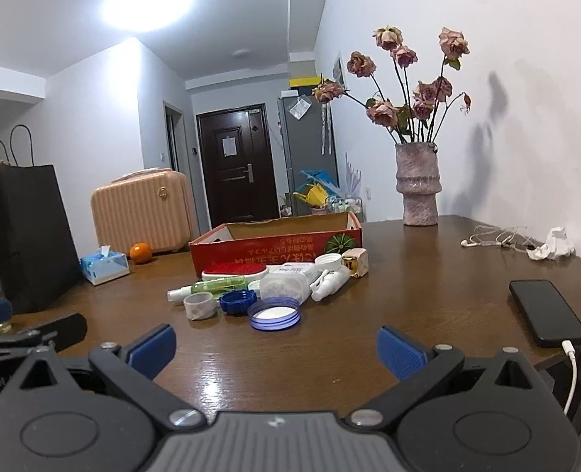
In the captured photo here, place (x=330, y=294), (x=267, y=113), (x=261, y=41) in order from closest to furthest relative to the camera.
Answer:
1. (x=330, y=294)
2. (x=261, y=41)
3. (x=267, y=113)

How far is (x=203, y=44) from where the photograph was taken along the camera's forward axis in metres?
3.27

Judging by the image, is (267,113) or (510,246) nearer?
(510,246)

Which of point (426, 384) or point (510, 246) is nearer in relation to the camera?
point (426, 384)

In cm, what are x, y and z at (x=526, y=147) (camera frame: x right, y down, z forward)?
(57.2, -22.3, 56.5)

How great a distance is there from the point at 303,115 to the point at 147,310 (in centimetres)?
320.7

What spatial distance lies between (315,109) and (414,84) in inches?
90.26

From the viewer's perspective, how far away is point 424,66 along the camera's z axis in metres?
0.99

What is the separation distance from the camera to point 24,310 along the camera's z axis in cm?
46.2

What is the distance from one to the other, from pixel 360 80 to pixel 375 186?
2.503 ft

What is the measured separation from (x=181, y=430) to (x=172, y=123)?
4610 mm

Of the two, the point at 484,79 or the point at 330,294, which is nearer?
the point at 330,294

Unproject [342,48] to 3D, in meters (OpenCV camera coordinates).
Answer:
(0.435, -1.522, 2.142)

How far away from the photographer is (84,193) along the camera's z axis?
2.85 metres

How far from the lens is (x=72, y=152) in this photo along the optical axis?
9.022ft

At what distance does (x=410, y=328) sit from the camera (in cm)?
32.6

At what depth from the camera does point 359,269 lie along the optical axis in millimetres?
502

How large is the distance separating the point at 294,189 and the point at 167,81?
2.39 meters

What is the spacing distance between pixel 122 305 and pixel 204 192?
485.1 centimetres

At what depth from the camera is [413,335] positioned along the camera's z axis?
0.31 metres

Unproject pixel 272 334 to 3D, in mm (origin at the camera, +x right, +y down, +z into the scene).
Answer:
(-21, 117, 355)

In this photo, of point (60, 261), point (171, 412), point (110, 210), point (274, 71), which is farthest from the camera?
point (274, 71)

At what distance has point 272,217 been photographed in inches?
207.38
